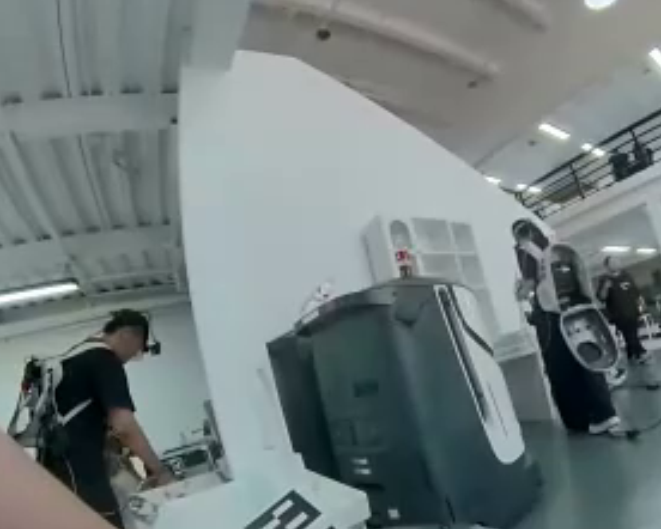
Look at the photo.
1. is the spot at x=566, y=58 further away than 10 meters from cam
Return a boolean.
False
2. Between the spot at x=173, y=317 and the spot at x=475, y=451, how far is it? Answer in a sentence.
distance from the spot at x=475, y=451 to the spot at x=173, y=317 is roughly 4.07 meters
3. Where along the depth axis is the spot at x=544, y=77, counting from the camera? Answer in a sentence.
The range from the camera to the spot at x=544, y=77 is 5.84 meters.
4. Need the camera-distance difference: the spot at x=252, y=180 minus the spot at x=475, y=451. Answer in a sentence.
The difference in camera distance, the spot at x=252, y=180 minus the spot at x=475, y=451, is 1.58 meters.
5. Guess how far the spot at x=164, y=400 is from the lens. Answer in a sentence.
By my estimate, the spot at x=164, y=400 is 3.96 meters from the camera.
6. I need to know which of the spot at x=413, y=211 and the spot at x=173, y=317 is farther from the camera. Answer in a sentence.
Of the spot at x=413, y=211 and the spot at x=173, y=317, the camera is farther from the spot at x=173, y=317.
